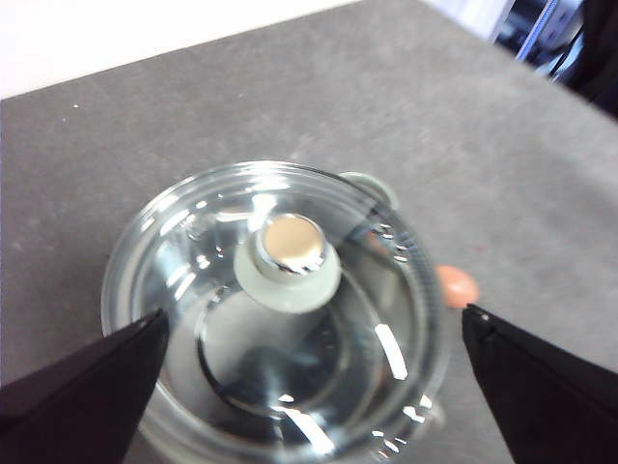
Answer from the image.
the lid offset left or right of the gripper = left 13 mm
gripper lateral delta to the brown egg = right 152 mm
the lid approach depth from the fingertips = 129 mm
